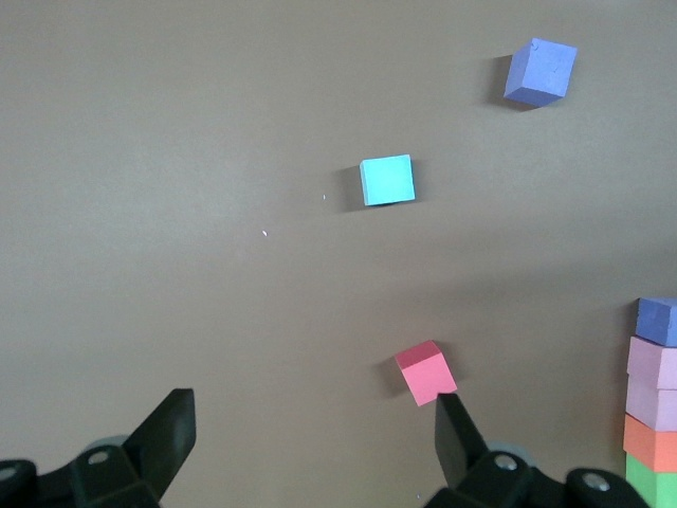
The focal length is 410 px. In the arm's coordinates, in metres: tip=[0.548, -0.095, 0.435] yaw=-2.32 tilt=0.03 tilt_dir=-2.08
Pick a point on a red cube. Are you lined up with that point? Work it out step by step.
Red cube: at (425, 374)
Spot straight below the gripper: (326, 276)
Offset right in the image ≈ 0.134 m
Offset up in the image ≈ -0.132 m
Image right, in the arm's axes = (cos(yaw), sin(yaw)) = (cos(-2.32), sin(-2.32)) = (-0.681, -0.732)
Image up, in the arm's axes = (-sin(yaw), cos(yaw)) = (0.732, -0.681)
Move = offset right · image right + offset up · image up = 0.134 · (-0.681, -0.732) + (-0.132) · (0.732, -0.681) = (-0.188, -0.008) m
Goal = tip + move = (0.548, -0.095) + (-0.188, -0.008) = (0.360, -0.103) m
Length of the move = √((-0.188)² + (-0.008)²) = 0.188 m
Lined up (within 0.02 m)? 0.188 ≥ 0.02, so no
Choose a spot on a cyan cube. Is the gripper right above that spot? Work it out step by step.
Cyan cube: at (387, 180)
Spot straight below the gripper: (326, 276)
Offset right in the image ≈ 0.082 m
Offset up in the image ≈ 0.132 m
Image right, in the arm's axes = (cos(yaw), sin(yaw)) = (cos(-2.32), sin(-2.32)) = (-0.681, -0.732)
Image up, in the arm's axes = (-sin(yaw), cos(yaw)) = (0.732, -0.681)
Move = offset right · image right + offset up · image up = 0.082 · (-0.681, -0.732) + 0.132 · (0.732, -0.681) = (0.041, -0.150) m
Goal = tip + move = (0.548, -0.095) + (0.041, -0.150) = (0.589, -0.245) m
Length of the move = √(0.041² + (-0.150)²) = 0.156 m
Lined up (within 0.02 m)? 0.156 ≥ 0.02, so no
